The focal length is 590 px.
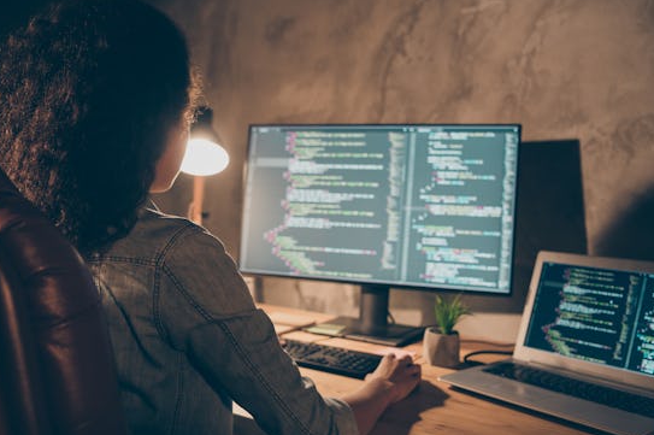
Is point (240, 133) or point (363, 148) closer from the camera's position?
point (363, 148)

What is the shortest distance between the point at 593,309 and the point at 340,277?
584 mm

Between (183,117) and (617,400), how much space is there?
33.2 inches

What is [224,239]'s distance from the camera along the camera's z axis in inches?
76.8

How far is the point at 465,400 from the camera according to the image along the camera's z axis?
1038 millimetres

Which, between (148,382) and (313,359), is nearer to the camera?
(148,382)

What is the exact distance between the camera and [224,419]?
854 millimetres

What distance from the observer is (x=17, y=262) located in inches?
17.1

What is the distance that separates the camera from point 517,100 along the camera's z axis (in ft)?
4.94

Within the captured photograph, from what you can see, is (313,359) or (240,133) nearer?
(313,359)

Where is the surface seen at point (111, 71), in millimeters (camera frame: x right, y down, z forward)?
(-275, -186, 744)

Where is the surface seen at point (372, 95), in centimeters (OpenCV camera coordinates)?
(13, -35, 170)

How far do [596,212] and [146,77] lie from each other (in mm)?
1098

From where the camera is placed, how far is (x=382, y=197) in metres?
1.46

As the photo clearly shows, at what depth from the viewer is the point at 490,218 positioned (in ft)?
4.43

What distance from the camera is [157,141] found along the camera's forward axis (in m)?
0.79

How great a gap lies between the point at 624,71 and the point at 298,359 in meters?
0.99

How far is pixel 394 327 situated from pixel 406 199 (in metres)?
0.35

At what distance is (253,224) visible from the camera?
1581 millimetres

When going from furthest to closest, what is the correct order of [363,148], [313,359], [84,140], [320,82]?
[320,82] > [363,148] > [313,359] > [84,140]

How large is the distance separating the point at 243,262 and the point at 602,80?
1.00 meters

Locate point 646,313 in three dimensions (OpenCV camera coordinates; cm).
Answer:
(59, 18, 111)

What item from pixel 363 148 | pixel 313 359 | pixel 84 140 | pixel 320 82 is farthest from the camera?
pixel 320 82
